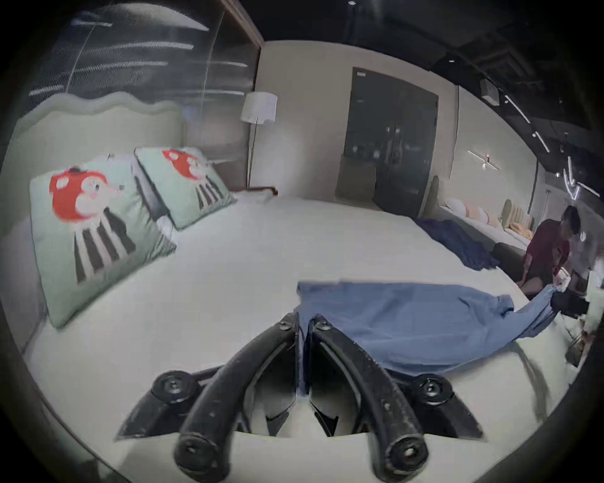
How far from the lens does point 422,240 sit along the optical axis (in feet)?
2.261

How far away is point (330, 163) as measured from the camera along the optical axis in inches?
92.24

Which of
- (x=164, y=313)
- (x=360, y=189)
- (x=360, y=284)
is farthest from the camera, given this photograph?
(x=360, y=189)

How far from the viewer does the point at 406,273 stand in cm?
44.4

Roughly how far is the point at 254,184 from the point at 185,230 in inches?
83.62

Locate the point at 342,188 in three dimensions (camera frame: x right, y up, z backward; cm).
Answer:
(37.8, 49.9, -159.2)

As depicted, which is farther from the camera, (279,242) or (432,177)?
(432,177)

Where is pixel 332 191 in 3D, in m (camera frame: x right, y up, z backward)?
(0.450, 0.745, -2.518)

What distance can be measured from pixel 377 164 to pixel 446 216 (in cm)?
127.0

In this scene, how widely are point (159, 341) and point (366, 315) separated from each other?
347 mm

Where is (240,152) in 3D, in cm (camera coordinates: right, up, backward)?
(-79.7, 116.5, -206.1)

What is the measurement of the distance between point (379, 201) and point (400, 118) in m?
1.351

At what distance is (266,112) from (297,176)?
104.9 cm

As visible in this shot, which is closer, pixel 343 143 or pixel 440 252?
pixel 440 252

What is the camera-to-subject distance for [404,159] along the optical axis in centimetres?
222.4

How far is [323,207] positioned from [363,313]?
0.723 m

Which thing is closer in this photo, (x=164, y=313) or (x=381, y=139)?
(x=164, y=313)

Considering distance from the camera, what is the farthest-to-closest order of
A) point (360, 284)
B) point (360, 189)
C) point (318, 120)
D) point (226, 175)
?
1. point (318, 120)
2. point (226, 175)
3. point (360, 189)
4. point (360, 284)

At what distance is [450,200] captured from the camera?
2.081 meters

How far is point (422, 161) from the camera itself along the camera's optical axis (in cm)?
219.3

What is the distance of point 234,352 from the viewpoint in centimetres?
21.6

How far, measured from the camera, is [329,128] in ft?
6.987

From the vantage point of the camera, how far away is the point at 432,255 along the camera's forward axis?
56.1 centimetres
